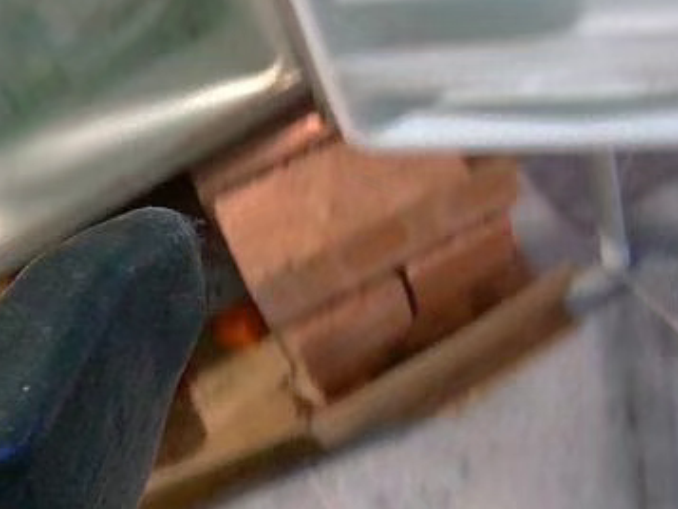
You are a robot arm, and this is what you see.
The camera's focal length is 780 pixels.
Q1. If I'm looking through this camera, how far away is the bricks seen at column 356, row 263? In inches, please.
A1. 22.3 inches

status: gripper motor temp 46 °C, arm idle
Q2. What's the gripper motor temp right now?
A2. The gripper motor is at 46 °C.

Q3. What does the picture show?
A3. It's a blurry close-up of reddish-orange brick-like blocks stacked on something tan, with a dark gripper finger beside them.

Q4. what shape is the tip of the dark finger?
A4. Rounded

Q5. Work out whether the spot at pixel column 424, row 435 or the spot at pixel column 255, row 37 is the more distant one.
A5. The spot at pixel column 424, row 435

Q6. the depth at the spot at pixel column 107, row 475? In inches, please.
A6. 3.0 inches

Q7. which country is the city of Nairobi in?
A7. Kenya

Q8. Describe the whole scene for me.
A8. A few reddish-orange blocks that look like bricks are stacked in the middle, sitting on or in something tan with a long raised edge. A dark rounded gripper finger comes in from the lower left, and shiny, pale metallic or clear surfaces cover the top. The view is tilted and fairly blurry, with a greyish surface at the lower right.

